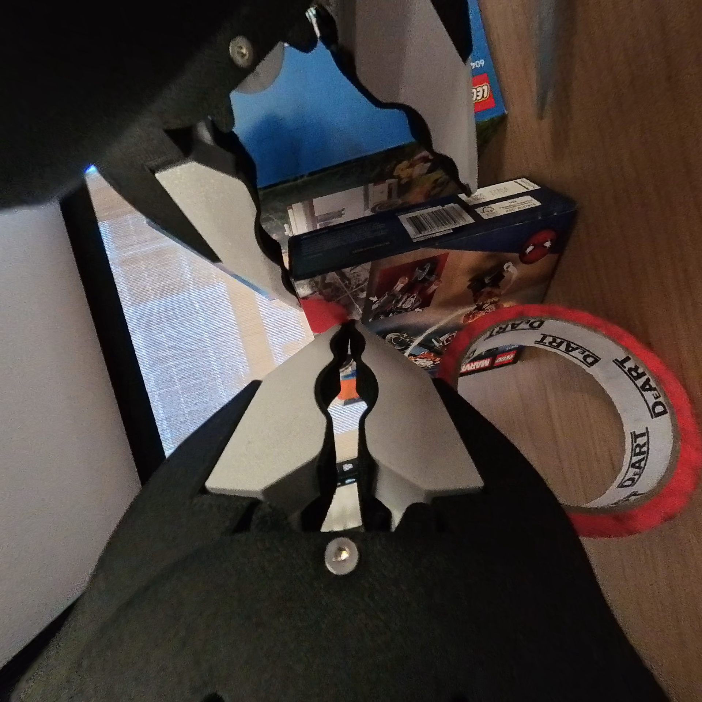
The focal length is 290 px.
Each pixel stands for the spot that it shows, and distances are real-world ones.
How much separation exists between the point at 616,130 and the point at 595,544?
0.236 metres

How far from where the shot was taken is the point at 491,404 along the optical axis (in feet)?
0.973

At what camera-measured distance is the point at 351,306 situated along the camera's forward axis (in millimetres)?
160

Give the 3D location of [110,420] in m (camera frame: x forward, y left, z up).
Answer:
(0.553, 0.452, -0.130)

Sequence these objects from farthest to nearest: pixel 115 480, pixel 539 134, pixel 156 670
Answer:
1. pixel 115 480
2. pixel 539 134
3. pixel 156 670

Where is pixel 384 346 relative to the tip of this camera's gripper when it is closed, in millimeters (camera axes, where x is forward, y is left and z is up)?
(-41, -13, -13)

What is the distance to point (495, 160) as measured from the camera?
0.192 metres

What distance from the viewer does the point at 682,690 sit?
15.6cm

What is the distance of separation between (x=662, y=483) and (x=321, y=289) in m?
0.153

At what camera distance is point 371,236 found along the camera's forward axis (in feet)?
0.505

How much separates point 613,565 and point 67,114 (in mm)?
291

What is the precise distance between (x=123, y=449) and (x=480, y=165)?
715mm

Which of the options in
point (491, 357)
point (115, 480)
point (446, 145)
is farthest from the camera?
point (115, 480)

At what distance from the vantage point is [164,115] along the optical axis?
8.1 cm

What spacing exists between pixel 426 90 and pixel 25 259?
26.44 inches

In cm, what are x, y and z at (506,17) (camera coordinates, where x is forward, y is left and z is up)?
(15.3, -8.1, 17.3)

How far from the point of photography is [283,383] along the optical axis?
3.72 inches

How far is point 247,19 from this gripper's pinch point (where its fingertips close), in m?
0.108

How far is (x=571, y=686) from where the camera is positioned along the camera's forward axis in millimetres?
38

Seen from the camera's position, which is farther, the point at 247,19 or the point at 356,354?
the point at 356,354

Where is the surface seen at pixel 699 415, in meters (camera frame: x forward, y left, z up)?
(0.113, -0.133, -0.025)

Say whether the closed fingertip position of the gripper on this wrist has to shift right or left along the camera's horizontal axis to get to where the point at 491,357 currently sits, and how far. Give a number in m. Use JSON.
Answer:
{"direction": "right", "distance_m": 0.104}

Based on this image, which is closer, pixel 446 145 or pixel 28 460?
pixel 446 145

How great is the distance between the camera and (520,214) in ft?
0.468

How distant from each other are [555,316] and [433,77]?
0.106 metres

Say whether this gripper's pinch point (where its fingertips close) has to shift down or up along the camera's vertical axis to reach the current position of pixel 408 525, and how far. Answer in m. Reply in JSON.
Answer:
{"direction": "down", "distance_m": 0.048}
